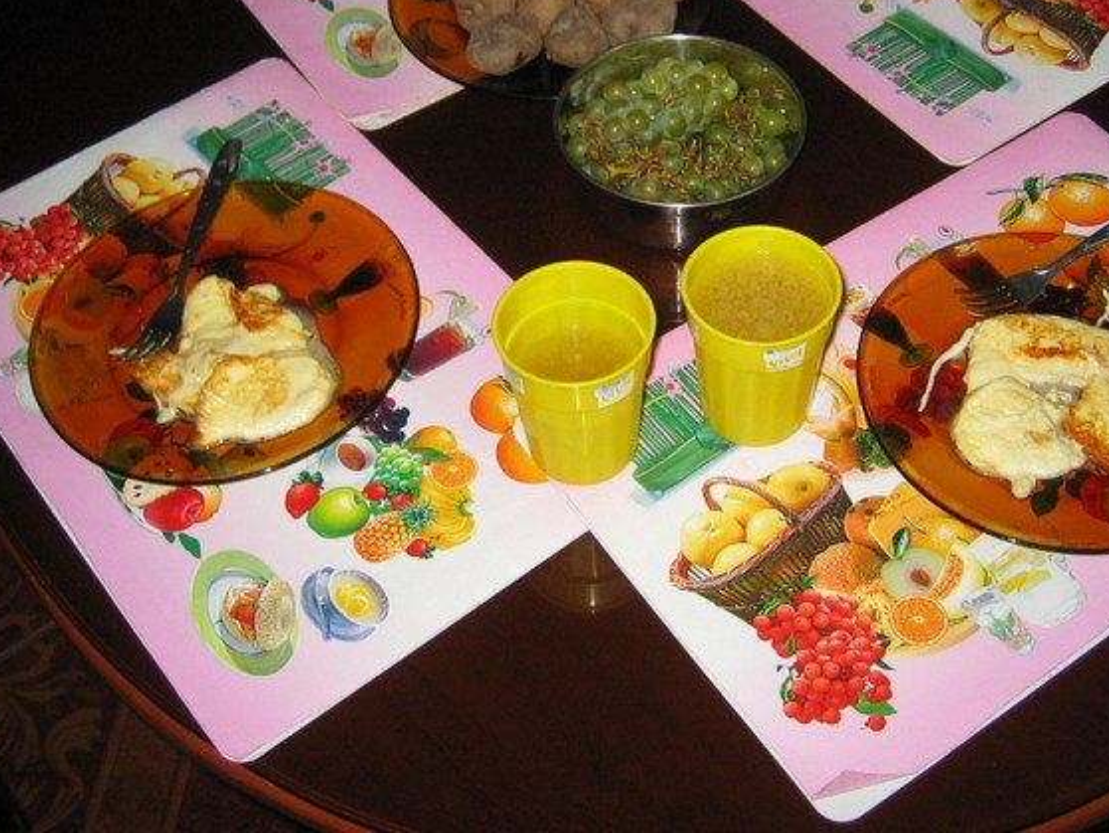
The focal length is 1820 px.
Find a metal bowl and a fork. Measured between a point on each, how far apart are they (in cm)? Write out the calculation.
Metal bowl: pixel (662, 211), depth ≈ 111.6 cm
Fork: pixel (1104, 235), depth ≈ 114.2 cm
Difference in the image plane ≈ 27.8 cm
Depth difference = 114.2 - 111.6 = 2.6 cm
Straight-line distance = √(difference in the image plane² + depth difference²) = √(27.8² + 2.6²) = 27.9 cm
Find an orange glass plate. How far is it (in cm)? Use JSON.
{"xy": [1086, 496], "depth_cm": 103.2}
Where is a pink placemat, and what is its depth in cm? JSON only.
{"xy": [1102, 579], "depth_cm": 102.4}
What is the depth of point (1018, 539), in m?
1.01
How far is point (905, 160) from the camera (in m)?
1.24
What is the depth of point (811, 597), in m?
1.03
